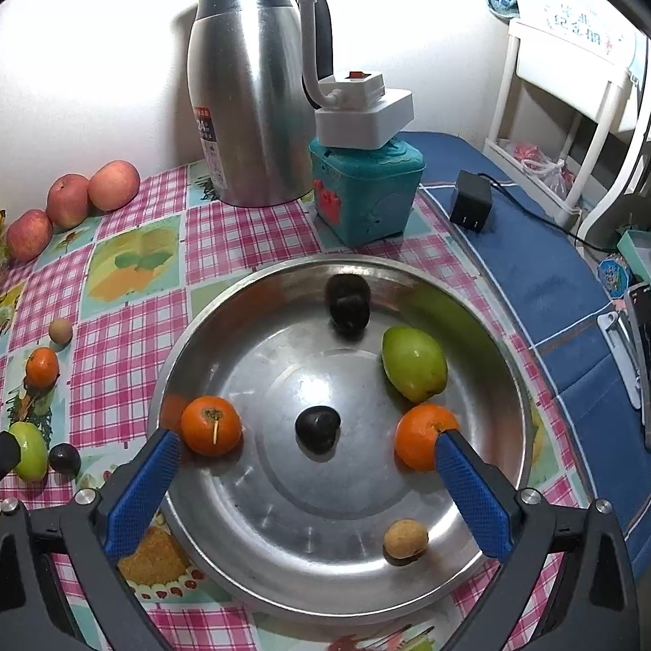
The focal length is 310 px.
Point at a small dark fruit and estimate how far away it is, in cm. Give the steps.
Position in the image: (346, 290)
Opposite edges: (347, 274), (347, 335)
Size in pixels = 335 − 274 = 61 px
Real size ≈ 4.4 cm
Depth = focal length × real size / size in pixels = 310 × 4.4 / 61 = 22.4 cm
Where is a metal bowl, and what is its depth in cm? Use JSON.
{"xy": [288, 527], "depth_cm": 16.1}
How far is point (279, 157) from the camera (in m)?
0.259
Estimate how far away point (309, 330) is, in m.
0.224
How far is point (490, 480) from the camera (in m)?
0.072
